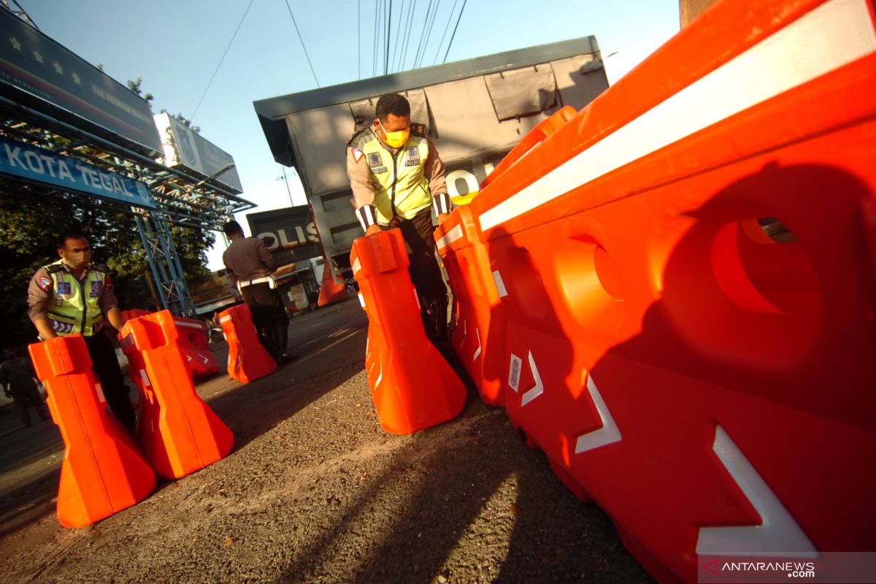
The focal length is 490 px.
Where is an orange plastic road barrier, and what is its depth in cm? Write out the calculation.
Position in the image: (401, 342)
Edges: (371, 236), (424, 427)
Span in the image = √((424 - 371)² + (427 - 236)²) = 198 px
Physical span ≈ 94.7 cm
Depth = focal length · physical span / span in the image = 490 · 94.7 / 198 = 234.4 cm
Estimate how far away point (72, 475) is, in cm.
231.3
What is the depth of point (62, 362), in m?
2.351
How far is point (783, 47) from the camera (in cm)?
94.5
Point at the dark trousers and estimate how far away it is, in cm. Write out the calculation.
Position in the image: (425, 275)
Edges: (417, 214), (439, 348)
Span in the image = √((439 - 417)² + (348 - 214)²) = 136 px
Physical span ≈ 88.1 cm
Depth = focal length · physical span / span in the image = 490 · 88.1 / 136 = 317.4 cm
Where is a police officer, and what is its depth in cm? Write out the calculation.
Position in the image: (403, 197)
Edges: (378, 99), (443, 350)
Span in the image = √((443 - 378)² + (350 - 99)²) = 259 px
Physical span ≈ 157.8 cm
Depth = focal length · physical span / span in the image = 490 · 157.8 / 259 = 298.5 cm
